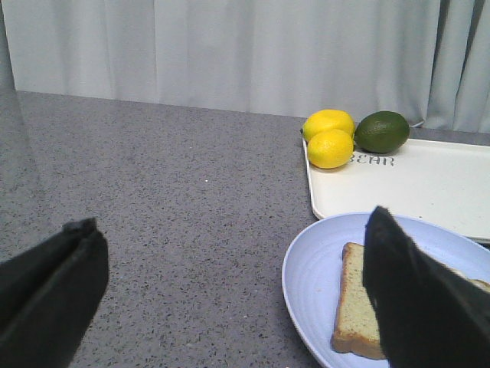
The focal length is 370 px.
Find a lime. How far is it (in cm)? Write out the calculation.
Location: (382, 130)
Edges: (382, 111), (382, 153)
Size in pixels = 153 − 111 = 42 px
Physical size ≈ 6.7 cm
Distance = focal length × physical size ÷ size in pixels = 370 × 6.7 ÷ 42 = 59.0 cm
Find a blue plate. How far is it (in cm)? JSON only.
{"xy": [306, 268], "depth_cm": 36.1}
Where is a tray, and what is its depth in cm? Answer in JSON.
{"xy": [429, 185], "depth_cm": 53.8}
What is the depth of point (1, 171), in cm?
49.9
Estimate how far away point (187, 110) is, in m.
0.74
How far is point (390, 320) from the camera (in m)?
0.09
